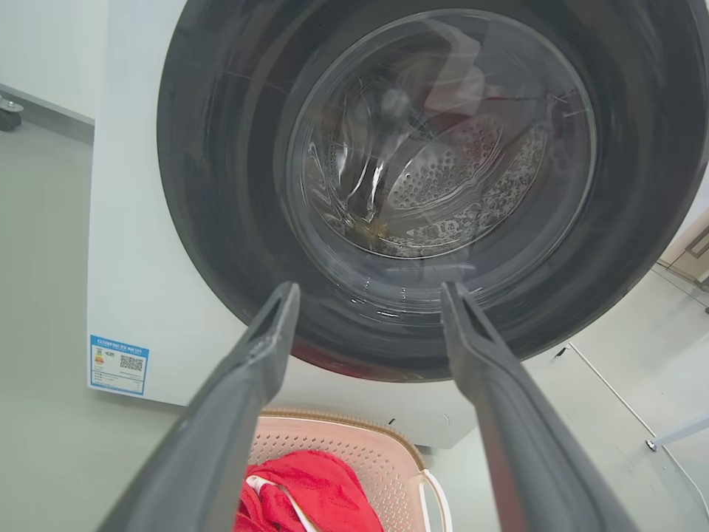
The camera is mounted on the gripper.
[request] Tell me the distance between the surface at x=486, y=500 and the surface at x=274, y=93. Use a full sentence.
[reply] As the crow flies, the surface at x=486, y=500 to the surface at x=274, y=93 is 30.0 inches.
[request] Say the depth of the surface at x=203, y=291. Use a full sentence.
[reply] The distance between the lens and the surface at x=203, y=291 is 15.9 inches.
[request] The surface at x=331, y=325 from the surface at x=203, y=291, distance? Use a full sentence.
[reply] In the real scene, the surface at x=331, y=325 and the surface at x=203, y=291 are separated by 5.8 inches, point to point.
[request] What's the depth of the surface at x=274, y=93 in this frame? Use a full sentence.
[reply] The range from the camera to the surface at x=274, y=93 is 10.9 inches.
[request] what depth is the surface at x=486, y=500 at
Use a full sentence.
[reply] The surface at x=486, y=500 sits 25.9 inches from the camera.
